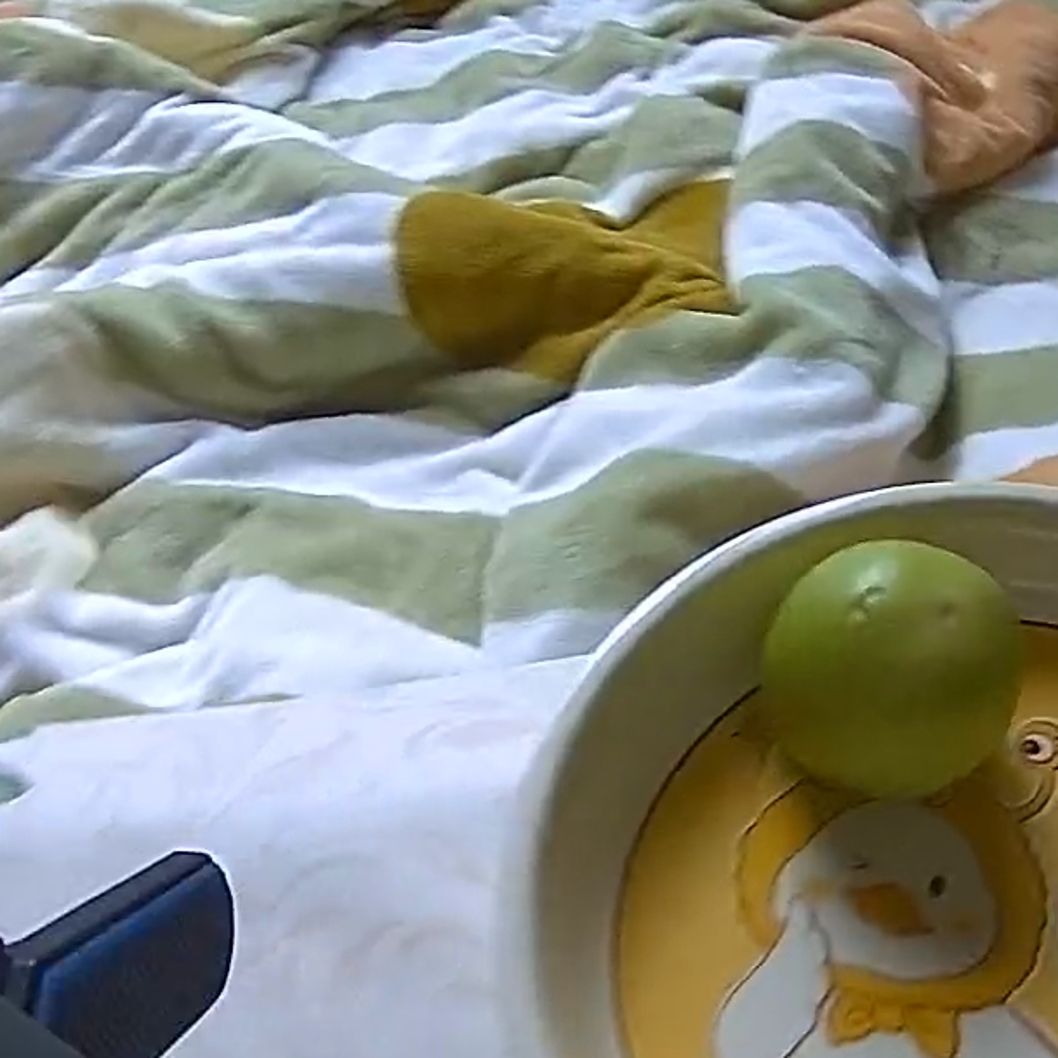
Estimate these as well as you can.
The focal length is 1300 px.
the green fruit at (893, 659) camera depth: 23 cm.
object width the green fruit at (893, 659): 5 cm.
